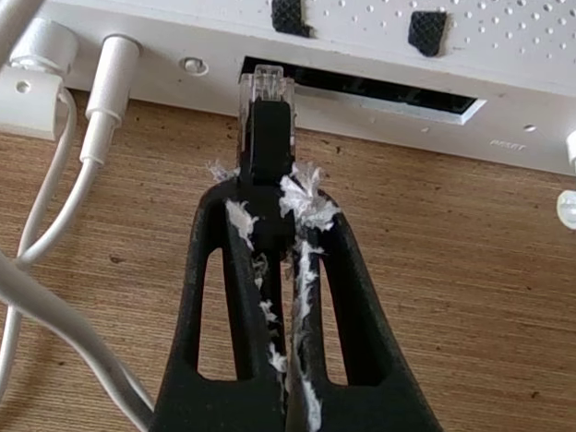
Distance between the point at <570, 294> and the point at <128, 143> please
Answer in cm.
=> 12.2
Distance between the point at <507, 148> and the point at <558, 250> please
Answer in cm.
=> 3.1
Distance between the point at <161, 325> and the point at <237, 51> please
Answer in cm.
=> 6.6
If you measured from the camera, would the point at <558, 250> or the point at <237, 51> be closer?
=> point at <237, 51>
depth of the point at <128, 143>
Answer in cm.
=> 15.5
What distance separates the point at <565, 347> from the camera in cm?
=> 15.8
